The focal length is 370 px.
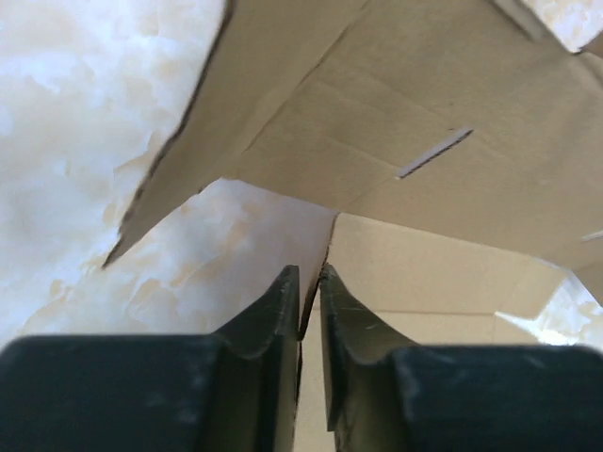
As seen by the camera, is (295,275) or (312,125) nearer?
(295,275)

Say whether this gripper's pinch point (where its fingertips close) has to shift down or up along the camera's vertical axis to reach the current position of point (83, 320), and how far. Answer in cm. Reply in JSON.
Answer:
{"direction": "down", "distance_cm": 2.2}

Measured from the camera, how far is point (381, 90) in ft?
0.519

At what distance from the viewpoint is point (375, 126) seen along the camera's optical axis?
17.4 cm

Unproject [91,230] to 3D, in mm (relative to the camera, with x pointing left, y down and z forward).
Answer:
(96, 2, 163)

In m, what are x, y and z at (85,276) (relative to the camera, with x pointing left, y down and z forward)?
(0.097, 0.022, 0.160)

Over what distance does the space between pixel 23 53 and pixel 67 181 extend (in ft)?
0.190

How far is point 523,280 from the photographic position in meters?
0.280

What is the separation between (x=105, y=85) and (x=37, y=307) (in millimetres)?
103

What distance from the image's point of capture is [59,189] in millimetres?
159

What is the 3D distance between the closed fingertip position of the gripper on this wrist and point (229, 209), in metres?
0.065

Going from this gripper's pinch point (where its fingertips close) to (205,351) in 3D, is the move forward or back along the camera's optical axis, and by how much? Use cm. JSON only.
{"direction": "back", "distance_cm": 11.5}

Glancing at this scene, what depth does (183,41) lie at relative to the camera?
0.188 meters

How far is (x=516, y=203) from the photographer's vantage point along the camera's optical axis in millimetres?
228

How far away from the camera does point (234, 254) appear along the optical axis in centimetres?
19.0

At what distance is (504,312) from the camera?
27.1cm

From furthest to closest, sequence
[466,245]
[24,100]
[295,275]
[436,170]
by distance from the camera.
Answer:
[466,245] > [436,170] > [24,100] > [295,275]

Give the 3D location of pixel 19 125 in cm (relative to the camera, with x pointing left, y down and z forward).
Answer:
(12.2, -4.3, 15.5)

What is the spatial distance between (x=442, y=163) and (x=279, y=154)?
0.087 metres

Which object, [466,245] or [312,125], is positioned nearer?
[312,125]

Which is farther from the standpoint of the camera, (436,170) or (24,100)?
(436,170)

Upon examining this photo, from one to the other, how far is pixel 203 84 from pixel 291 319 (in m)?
0.147

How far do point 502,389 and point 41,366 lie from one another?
40 mm

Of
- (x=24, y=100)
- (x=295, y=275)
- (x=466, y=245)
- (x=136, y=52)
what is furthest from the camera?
(x=466, y=245)

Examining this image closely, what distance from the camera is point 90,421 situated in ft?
0.098

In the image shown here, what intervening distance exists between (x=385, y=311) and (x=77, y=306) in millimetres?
163

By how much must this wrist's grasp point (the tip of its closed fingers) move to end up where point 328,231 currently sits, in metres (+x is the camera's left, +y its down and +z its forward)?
(-0.012, -0.016, 0.065)
